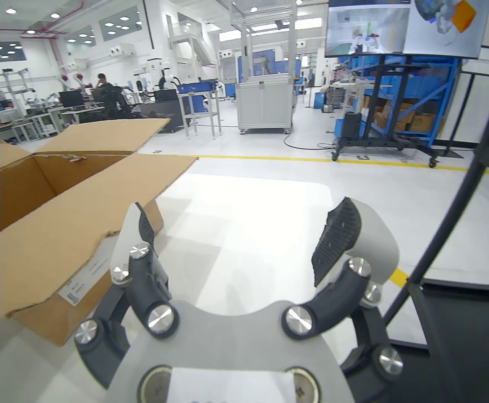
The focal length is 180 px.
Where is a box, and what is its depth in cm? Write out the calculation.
Location: (421, 123)
Edge pixels: (421, 132), (422, 113)
Apparent size = sqrt((422 - 421)^2 + (132 - 113)^2) = 19 px
Physical size ≈ 23.5 cm
Depth = focal length * physical size / apparent size = 180 * 23.5 / 19 = 222.6 cm
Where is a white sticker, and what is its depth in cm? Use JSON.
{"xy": [211, 385], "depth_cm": 4.1}
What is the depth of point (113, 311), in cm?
7.1
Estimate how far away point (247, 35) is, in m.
2.752
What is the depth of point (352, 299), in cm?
6.1
